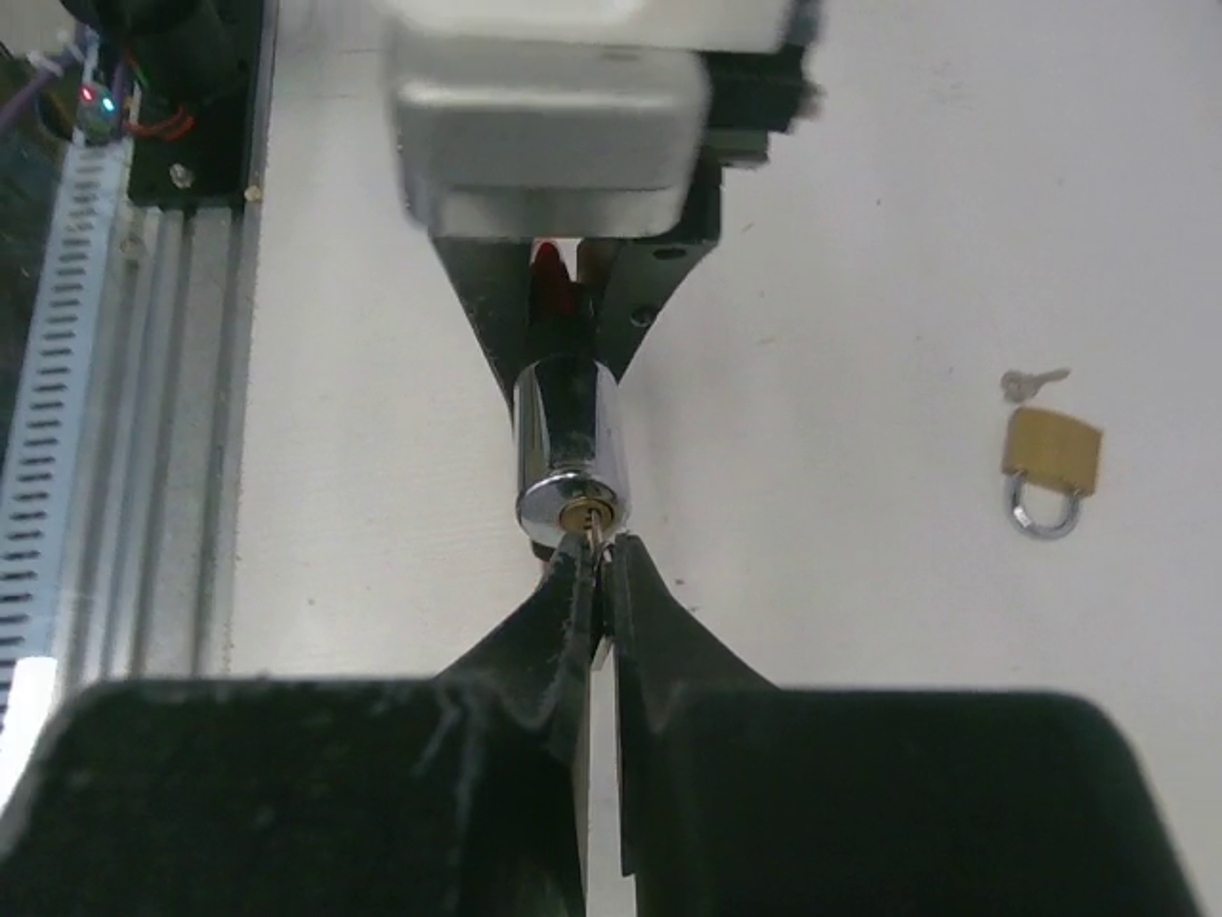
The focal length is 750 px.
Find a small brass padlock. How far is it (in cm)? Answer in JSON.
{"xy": [1054, 447], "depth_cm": 40.9}
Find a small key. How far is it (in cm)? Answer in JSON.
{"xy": [1020, 386], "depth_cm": 43.8}
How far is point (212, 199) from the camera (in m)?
0.460
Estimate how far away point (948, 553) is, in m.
0.403
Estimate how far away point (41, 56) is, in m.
0.492
